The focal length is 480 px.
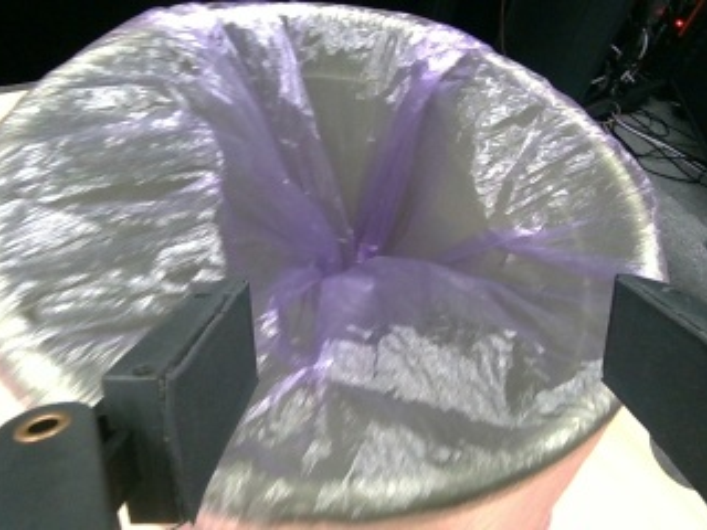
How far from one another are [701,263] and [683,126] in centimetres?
71.6

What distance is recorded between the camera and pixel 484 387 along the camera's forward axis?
127mm

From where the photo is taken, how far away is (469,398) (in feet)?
0.408

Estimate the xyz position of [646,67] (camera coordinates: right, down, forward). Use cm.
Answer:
(107.8, -72.9, 168.8)

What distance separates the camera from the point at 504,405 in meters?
0.123

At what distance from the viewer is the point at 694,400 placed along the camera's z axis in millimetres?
68

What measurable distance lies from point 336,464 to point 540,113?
0.536 feet

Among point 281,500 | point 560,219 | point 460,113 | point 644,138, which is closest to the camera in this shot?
point 281,500

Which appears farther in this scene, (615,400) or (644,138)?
(644,138)

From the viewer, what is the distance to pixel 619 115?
173.4cm

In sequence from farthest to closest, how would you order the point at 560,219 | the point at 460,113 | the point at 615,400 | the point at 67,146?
the point at 460,113
the point at 560,219
the point at 67,146
the point at 615,400

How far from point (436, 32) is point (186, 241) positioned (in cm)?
16.2

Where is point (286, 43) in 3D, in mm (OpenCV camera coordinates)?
(-30, -101, 221)

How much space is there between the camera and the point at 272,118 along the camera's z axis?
226mm

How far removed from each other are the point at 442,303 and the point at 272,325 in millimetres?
59

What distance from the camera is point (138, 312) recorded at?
0.402 feet

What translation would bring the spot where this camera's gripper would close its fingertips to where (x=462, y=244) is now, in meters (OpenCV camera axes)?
(0.033, -0.016, 0.104)

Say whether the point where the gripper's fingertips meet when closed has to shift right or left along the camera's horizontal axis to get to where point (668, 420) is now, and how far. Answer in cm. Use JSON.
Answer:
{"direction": "right", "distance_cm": 3.4}

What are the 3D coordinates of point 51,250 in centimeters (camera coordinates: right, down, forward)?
(-7.6, -0.4, 12.7)

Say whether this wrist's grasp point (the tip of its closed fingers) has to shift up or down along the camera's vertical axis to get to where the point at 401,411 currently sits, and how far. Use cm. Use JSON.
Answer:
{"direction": "down", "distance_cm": 3.0}

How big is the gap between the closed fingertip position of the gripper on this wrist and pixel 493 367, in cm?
3.8

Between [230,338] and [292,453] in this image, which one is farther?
[292,453]

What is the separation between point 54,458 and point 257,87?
0.633 ft

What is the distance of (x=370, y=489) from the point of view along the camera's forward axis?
105mm

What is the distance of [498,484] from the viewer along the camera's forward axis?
11.0cm

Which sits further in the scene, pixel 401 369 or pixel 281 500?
pixel 401 369
